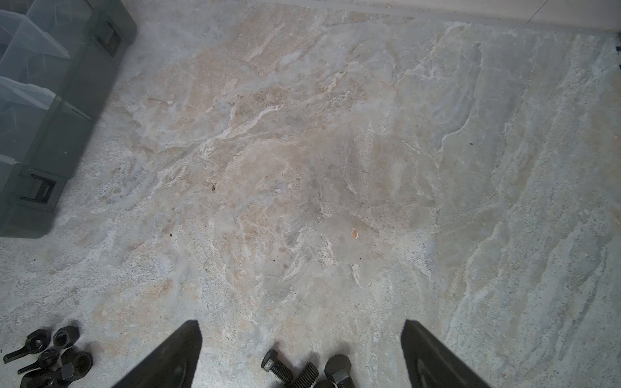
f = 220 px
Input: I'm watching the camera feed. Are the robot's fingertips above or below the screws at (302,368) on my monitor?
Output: The robot's fingertips appear above the screws at (302,368) in the camera image.
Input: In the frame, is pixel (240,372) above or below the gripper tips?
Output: Pixel (240,372) appears below the gripper tips in the frame.
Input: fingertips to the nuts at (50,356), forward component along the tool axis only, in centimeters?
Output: The nuts at (50,356) lies ahead of the gripper tips, along the gripper axis, by 7.8 cm.
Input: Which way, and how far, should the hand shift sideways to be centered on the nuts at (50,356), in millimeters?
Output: The sideways correction needed to align the end effector with the nuts at (50,356) is 259 mm to the left.
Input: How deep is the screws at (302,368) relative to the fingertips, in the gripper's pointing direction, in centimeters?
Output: Moving straight along its axis, the tool tip reaches the level of the screws at (302,368) after 7.2 cm.
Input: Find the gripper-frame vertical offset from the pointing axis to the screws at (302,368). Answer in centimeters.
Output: The TCP, moving up or down in the end effector's frame to center on the screws at (302,368), needs to go 15.4 cm down.
